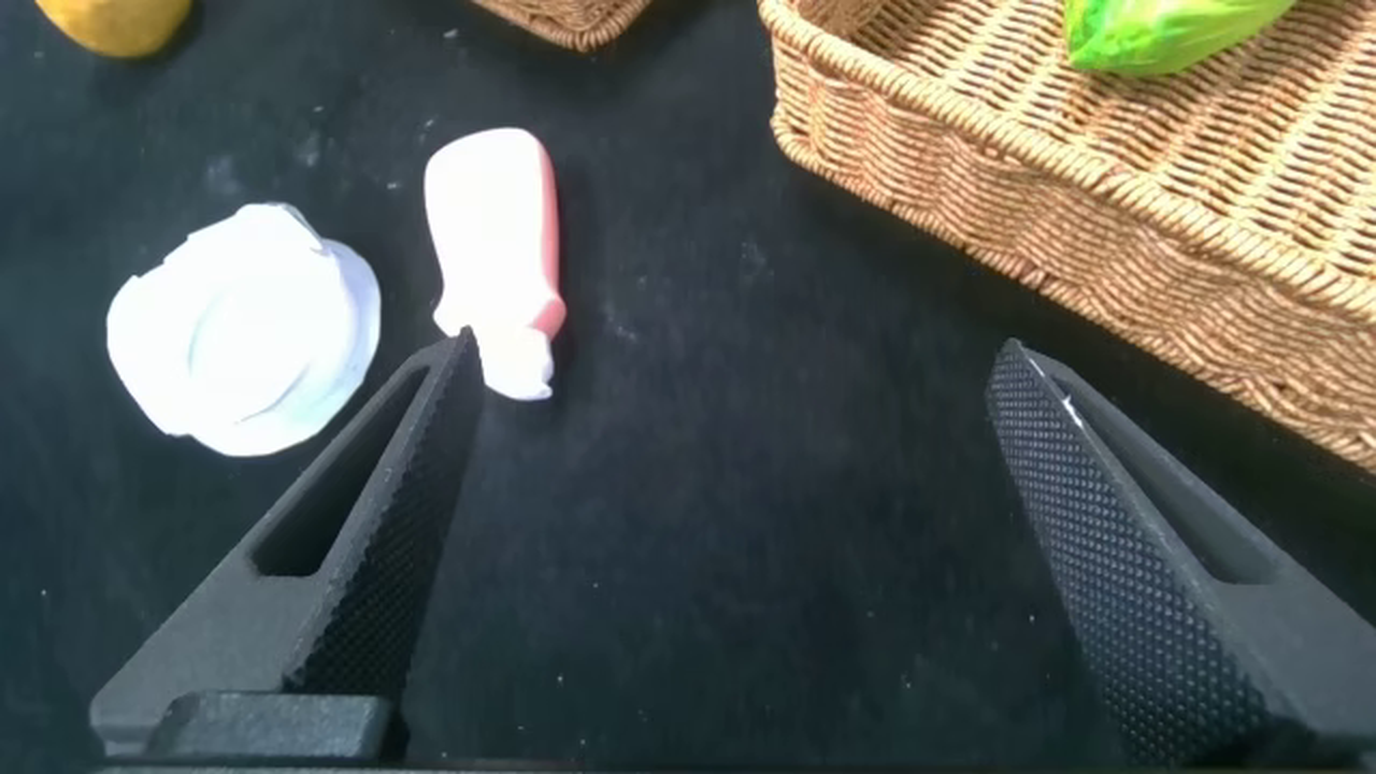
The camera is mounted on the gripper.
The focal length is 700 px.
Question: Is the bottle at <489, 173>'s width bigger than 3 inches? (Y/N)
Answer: N.

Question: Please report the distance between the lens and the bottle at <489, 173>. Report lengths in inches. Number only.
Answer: 11.2

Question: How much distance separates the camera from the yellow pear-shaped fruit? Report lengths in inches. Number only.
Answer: 14.9

